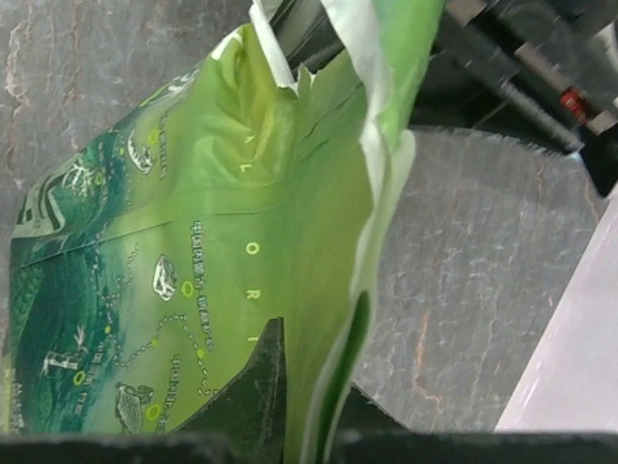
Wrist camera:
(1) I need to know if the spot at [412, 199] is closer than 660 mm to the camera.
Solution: Yes.
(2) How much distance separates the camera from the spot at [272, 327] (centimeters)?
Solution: Maybe 13.7 cm.
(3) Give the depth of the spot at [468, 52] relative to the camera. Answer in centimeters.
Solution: Approximately 17.1 cm.
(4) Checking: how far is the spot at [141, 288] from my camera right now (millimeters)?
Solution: Around 195 mm.
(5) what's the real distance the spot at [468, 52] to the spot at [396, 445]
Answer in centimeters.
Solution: Just about 15.9 cm.
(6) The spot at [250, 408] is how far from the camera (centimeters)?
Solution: Its depth is about 8.7 cm.
